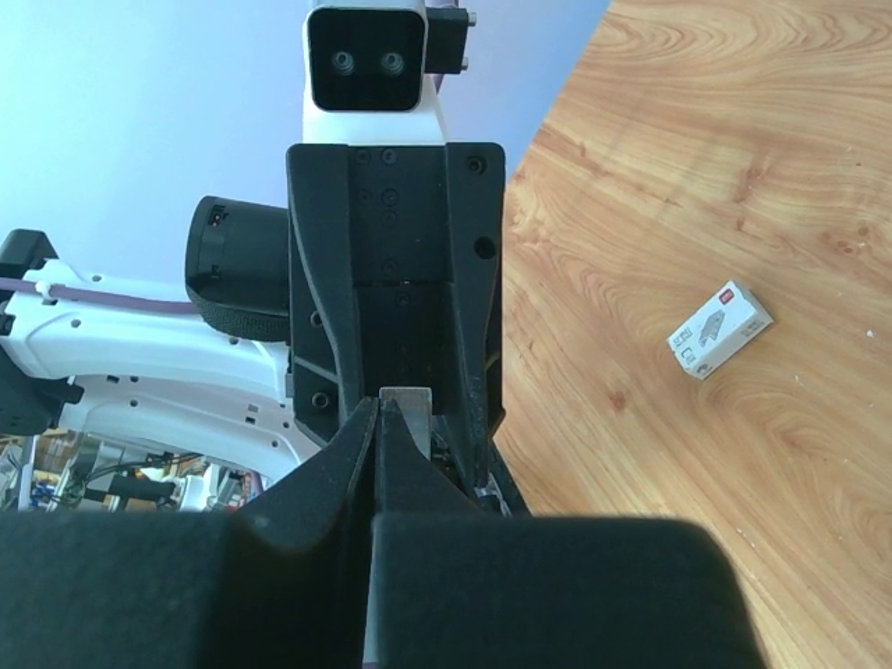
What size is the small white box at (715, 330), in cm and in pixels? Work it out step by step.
Real size: about 5.5 cm
Edges: (679, 361), (754, 299)
Size in the image = sqrt((754 - 679)^2 + (361 - 299)^2) = 97 px
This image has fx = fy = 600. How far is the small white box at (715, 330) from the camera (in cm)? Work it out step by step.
Distance from the camera = focal length * real size / size in the image = 600 * 5.5 / 97 = 34.0 cm
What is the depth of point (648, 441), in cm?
39.3
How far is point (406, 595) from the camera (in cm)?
3.1
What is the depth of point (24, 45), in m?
0.61
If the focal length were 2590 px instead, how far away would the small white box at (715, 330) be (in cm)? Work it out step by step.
Distance from the camera = focal length * real size / size in the image = 2590 * 5.5 / 97 = 146.9 cm
